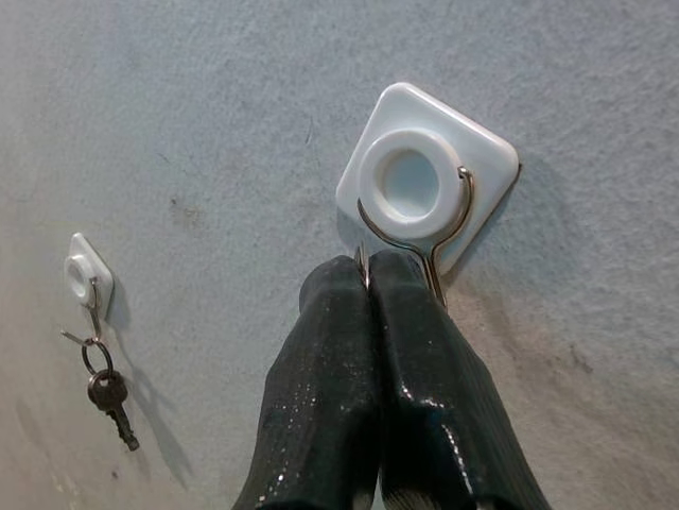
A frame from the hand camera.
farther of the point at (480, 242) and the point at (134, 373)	the point at (134, 373)
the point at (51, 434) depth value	41 centimetres
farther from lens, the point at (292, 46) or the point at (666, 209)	the point at (292, 46)
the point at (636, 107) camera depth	8 centimetres
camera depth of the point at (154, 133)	19 centimetres
